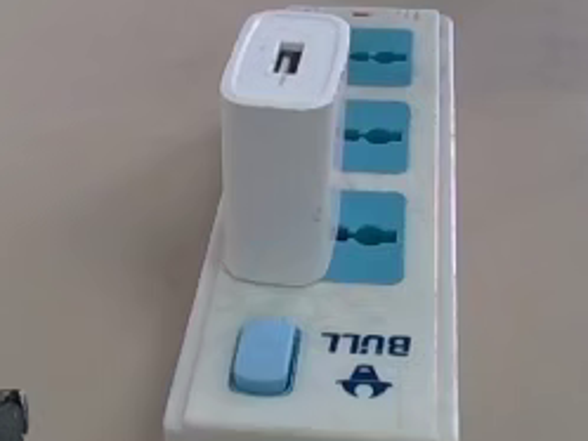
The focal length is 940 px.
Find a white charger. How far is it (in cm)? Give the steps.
Location: (286, 71)
Endpoints: (269, 284), (289, 11)
Size in the image = sqrt((289 - 269)^2 + (284 - 11)^2) = 274 px
True size: about 5.6 cm
Depth = focal length * true size / size in the image = 940 * 5.6 / 274 = 19.2 cm
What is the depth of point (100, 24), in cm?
33.9
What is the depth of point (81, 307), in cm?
24.2
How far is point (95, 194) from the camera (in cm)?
27.4
